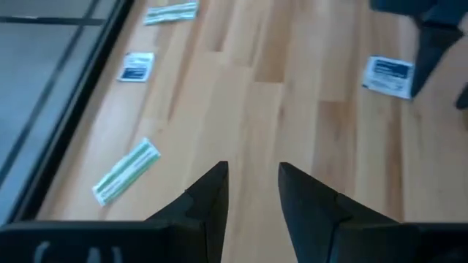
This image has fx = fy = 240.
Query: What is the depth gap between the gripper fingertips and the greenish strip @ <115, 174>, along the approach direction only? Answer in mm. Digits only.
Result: 165
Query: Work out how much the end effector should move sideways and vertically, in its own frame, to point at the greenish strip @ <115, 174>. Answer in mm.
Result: left by 162, then down by 94
